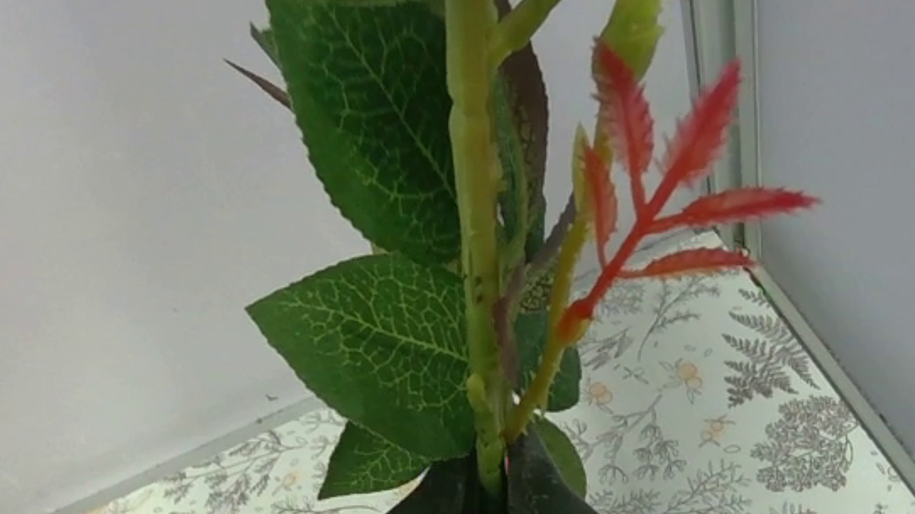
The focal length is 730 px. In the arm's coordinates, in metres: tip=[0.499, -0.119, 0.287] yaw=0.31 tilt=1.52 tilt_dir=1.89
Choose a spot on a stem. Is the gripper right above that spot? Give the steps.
Stem: pixel (469, 7)
Going straight down, the gripper lands at: (495, 443)
Error right in the picture: about 0.023 m, after correcting for the viewing angle (in raw pixels, the point is left of the landing spot)
Error up in the picture: about 0.009 m
Picture right, in the arm's axes = (cos(yaw), sin(yaw)) = (cos(0.31), sin(0.31)) = (0.952, 0.305)
Picture up, in the arm's axes = (-sin(yaw), cos(yaw)) = (-0.305, 0.952)
Move = error right * picture right + error up * picture up = 0.023 * (0.952, 0.305) + 0.009 * (-0.305, 0.952) = (0.019, 0.016) m
New position = tip + move = (0.499, -0.119) + (0.019, 0.016) = (0.518, -0.103) m
Length of the move = sqrt(0.019^2 + 0.016^2) = 0.025 m
Lined up (within 0.02 m)? 0.025 >= 0.02, so no
